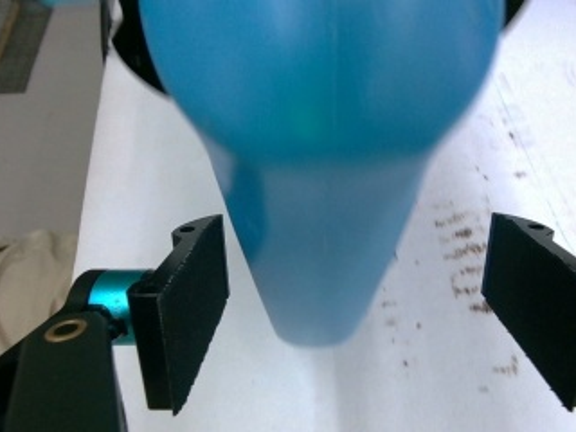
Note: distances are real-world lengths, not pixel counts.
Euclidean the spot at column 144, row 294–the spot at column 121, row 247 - 20 centimeters
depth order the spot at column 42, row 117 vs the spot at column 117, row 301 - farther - the spot at column 42, row 117
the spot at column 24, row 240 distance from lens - 40 centimeters
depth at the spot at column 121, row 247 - 25 centimeters
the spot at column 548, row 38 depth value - 30 centimeters
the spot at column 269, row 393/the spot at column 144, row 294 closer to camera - the spot at column 144, row 294
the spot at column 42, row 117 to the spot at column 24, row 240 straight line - 68 centimeters
